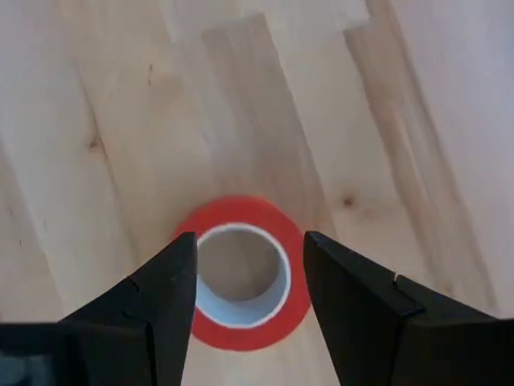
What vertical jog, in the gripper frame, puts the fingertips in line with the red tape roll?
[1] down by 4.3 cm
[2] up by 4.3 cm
[1]

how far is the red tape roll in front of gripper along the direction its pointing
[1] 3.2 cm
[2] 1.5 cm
[2]

